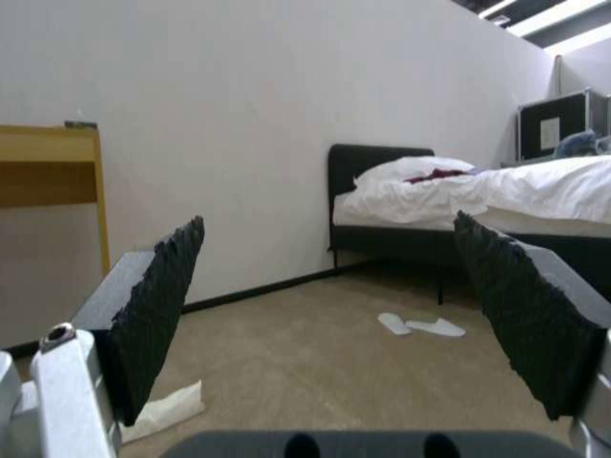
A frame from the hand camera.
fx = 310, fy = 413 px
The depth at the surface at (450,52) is 3.33 metres.
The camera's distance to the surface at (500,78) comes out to 3.93 metres.
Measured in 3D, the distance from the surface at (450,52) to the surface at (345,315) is 2.77 metres.
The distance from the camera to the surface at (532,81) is 4.43 metres.
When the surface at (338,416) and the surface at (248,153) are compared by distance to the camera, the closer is the surface at (338,416).
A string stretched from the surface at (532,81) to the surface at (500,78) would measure 0.94 metres.
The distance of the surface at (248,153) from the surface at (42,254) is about 1.21 metres.
